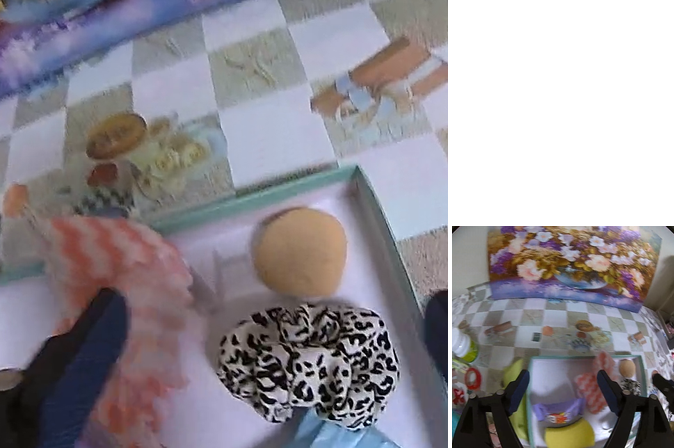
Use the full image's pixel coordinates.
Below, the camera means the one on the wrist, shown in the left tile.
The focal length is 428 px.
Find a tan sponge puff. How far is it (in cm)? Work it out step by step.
Location: (298, 251)
Edges: (251, 252), (347, 252)
Span in pixels = 347 - 251 = 96 px
Physical span ≈ 5.4 cm
Distance = focal length · physical span / span in pixels = 428 · 5.4 / 96 = 24.1 cm
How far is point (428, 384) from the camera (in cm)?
18.4
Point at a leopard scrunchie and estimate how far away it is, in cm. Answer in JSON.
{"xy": [308, 360], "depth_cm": 17.4}
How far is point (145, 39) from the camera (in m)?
0.349
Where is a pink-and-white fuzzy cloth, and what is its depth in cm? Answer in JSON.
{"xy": [156, 320], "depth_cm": 19.0}
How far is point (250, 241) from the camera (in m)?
0.245
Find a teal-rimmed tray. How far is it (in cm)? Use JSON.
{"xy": [378, 234], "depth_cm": 22.2}
